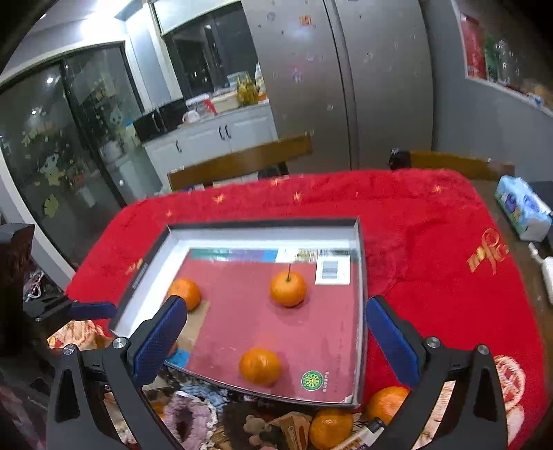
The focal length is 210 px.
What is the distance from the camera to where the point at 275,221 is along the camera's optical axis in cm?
28.9

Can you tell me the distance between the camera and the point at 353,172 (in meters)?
0.40

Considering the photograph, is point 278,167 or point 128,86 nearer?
point 278,167

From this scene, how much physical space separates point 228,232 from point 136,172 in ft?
6.87

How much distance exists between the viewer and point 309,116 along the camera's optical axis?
38.40 inches

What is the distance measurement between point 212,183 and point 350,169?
0.80 meters

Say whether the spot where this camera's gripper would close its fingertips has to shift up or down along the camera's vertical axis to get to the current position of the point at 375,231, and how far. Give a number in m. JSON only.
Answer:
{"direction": "up", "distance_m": 0.041}

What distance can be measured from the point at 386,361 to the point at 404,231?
180 mm

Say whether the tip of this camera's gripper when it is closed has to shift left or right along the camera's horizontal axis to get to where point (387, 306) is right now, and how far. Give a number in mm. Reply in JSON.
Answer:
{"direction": "right", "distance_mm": 55}

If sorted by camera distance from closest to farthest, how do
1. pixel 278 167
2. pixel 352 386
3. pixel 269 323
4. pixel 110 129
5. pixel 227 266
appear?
pixel 352 386
pixel 269 323
pixel 227 266
pixel 278 167
pixel 110 129

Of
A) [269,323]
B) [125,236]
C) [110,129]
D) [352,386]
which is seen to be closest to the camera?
[352,386]

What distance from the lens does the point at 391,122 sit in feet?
2.90

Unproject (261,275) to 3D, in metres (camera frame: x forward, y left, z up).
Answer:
(0.266, 0.018, -0.050)

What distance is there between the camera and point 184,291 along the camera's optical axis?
0.23 metres

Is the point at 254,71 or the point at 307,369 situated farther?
the point at 254,71

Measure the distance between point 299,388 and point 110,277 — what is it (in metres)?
0.41

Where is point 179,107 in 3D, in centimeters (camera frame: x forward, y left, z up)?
(154.9, 88.1, 116.1)

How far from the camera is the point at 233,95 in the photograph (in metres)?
1.35

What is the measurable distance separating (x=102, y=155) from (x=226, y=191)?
174.3cm

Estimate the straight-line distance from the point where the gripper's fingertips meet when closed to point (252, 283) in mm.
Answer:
136

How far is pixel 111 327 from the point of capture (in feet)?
0.70

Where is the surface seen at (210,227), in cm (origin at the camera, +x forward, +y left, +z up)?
(32.5, 10.3, 1.2)

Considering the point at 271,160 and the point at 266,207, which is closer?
the point at 266,207

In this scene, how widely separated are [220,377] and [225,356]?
0.080ft

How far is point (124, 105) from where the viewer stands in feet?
4.65

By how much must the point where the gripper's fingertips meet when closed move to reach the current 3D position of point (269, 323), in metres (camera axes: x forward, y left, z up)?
(0.088, 0.008, -0.059)

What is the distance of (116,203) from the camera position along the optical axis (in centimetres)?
153.5
